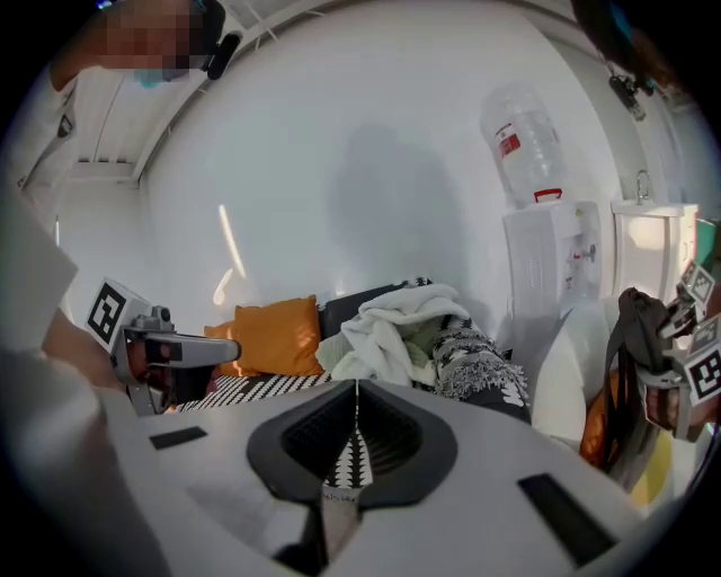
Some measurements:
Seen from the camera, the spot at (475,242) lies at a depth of 26 inches.
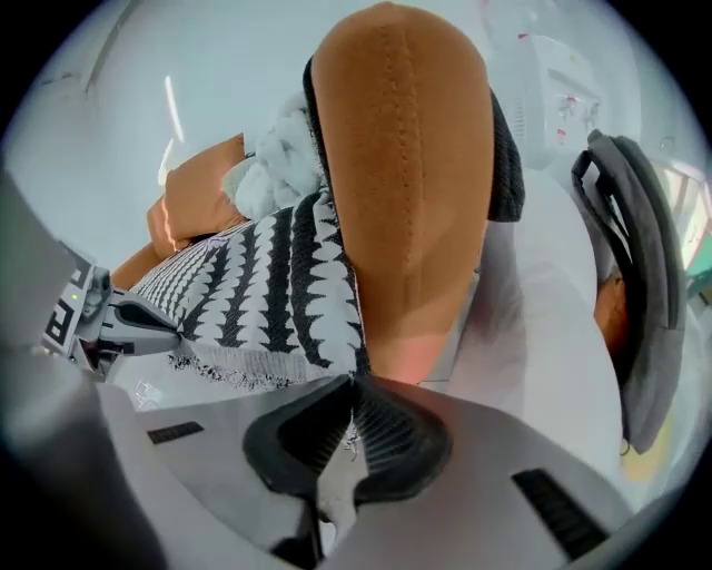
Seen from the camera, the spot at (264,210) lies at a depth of 14 inches.
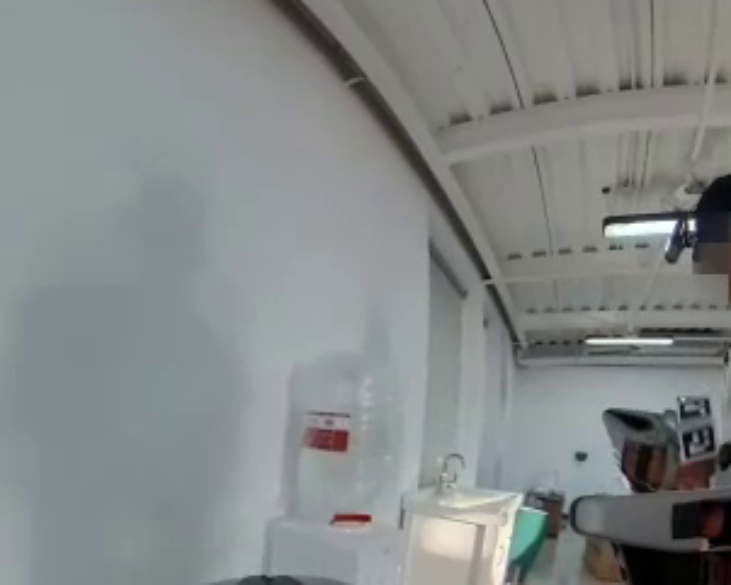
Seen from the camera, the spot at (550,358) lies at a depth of 227 inches.
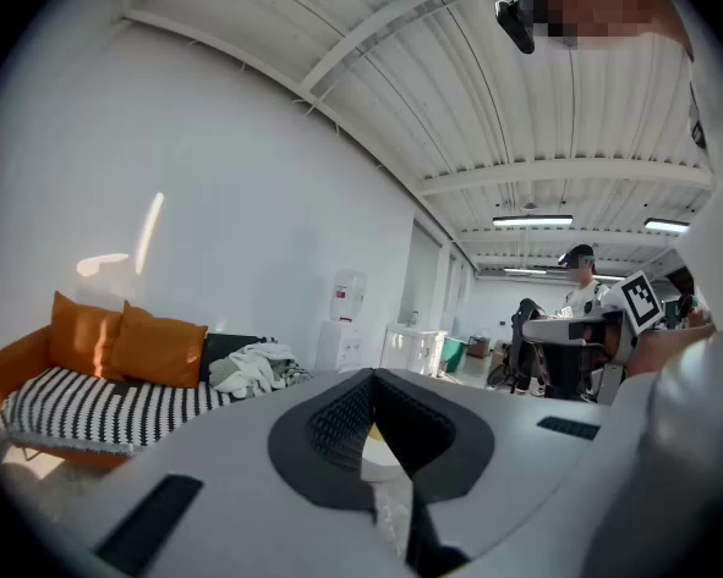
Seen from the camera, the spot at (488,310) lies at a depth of 183 inches.
